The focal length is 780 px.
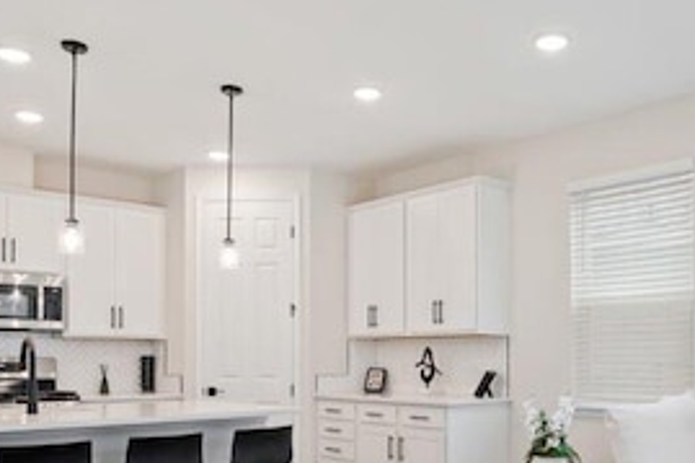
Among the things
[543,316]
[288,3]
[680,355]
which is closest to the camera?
[288,3]

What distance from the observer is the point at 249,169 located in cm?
659

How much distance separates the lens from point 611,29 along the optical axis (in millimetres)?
3691

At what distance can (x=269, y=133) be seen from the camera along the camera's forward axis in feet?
18.5

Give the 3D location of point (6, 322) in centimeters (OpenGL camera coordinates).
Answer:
(-237, -67, -590)

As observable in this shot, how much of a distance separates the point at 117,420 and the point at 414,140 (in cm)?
291

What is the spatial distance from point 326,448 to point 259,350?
95 centimetres

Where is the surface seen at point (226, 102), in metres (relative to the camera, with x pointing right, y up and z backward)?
(-0.70, 0.75, -5.03)

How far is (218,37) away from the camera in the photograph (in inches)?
159

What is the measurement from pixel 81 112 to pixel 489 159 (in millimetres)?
2732

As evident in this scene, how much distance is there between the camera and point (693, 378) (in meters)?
4.20

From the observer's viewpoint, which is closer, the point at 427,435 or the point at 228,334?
the point at 427,435

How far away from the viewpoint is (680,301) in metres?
4.36

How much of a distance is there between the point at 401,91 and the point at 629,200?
5.07ft

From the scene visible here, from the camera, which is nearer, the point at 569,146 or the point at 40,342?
the point at 569,146

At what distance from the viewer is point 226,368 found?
249 inches

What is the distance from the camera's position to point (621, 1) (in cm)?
340

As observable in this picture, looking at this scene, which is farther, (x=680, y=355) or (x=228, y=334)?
(x=228, y=334)

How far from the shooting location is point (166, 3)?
3.70 m

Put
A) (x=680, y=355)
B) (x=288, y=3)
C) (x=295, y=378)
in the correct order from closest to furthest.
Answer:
(x=288, y=3), (x=680, y=355), (x=295, y=378)

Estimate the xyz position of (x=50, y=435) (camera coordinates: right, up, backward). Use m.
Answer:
(-1.44, -1.02, -3.99)

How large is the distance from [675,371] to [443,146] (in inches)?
94.8

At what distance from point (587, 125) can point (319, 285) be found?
2.48 metres
